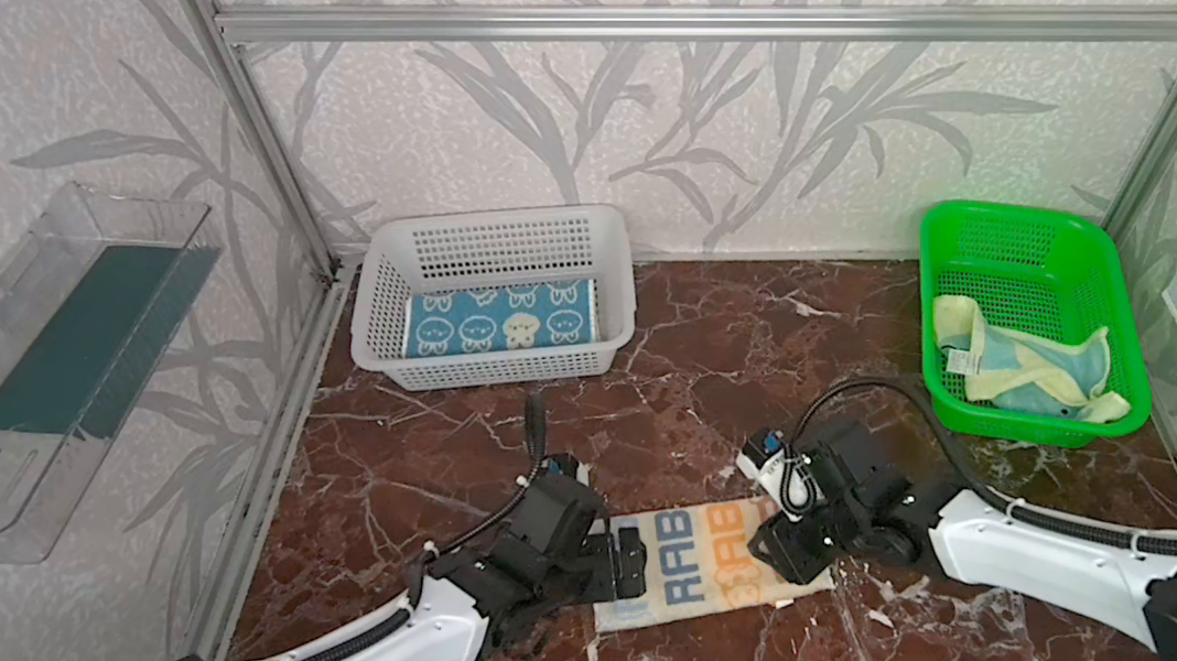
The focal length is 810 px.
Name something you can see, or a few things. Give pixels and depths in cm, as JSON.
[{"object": "blue bunny pattern towel", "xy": [522, 315], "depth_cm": 114.6}, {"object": "white plastic perforated basket", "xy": [544, 293], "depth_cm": 117.1}]
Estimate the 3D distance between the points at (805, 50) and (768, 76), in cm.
5.8
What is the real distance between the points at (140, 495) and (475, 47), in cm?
63.8
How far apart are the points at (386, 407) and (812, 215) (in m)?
0.671
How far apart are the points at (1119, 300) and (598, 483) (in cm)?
71.7
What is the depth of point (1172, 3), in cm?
97.1
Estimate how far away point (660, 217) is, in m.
1.223
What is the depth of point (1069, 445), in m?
1.026
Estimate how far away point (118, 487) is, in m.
0.838
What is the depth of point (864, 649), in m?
0.868
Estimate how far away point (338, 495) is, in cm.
98.7
